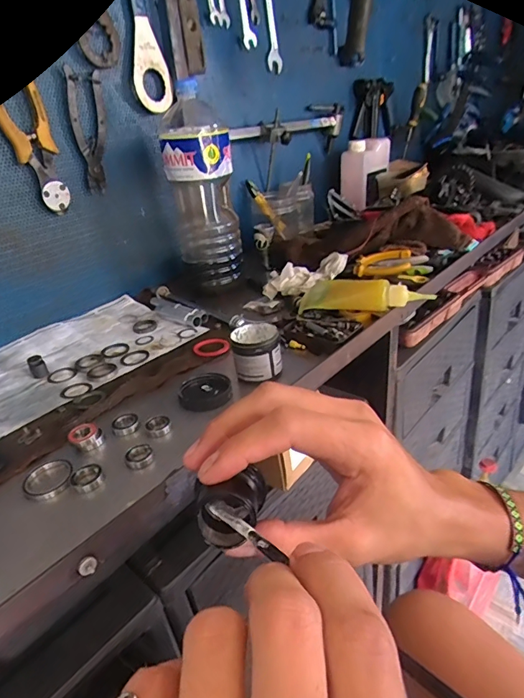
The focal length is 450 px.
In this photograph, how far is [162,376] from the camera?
0.505 m

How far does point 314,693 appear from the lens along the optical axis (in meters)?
0.109

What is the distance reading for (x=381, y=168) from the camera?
101.8 centimetres

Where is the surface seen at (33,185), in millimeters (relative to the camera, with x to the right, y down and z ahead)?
(-306, -219, 597)

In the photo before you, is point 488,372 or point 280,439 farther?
point 488,372

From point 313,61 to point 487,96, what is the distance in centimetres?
73.2

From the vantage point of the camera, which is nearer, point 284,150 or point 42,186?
point 42,186

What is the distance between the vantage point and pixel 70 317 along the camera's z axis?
2.252 ft

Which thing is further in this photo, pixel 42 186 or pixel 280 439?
pixel 42 186

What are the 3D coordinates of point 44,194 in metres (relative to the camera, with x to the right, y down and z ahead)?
(-0.295, -0.210, 0.606)

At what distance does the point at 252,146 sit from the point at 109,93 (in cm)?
29.9

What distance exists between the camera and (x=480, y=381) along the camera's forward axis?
102.5cm

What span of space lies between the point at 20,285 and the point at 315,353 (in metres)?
0.424

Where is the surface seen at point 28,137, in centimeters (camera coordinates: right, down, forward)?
(-29.9, -27.1, 57.0)

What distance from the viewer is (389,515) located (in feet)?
0.756

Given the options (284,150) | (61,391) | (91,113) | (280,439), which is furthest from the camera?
(284,150)

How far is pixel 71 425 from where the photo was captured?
442mm

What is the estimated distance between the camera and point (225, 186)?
2.303 feet

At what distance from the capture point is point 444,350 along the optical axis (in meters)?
0.813

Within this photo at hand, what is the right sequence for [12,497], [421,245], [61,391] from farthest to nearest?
[421,245], [61,391], [12,497]

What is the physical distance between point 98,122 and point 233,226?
240 millimetres

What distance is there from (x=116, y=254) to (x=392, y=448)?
61.1 cm

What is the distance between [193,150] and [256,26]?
353mm
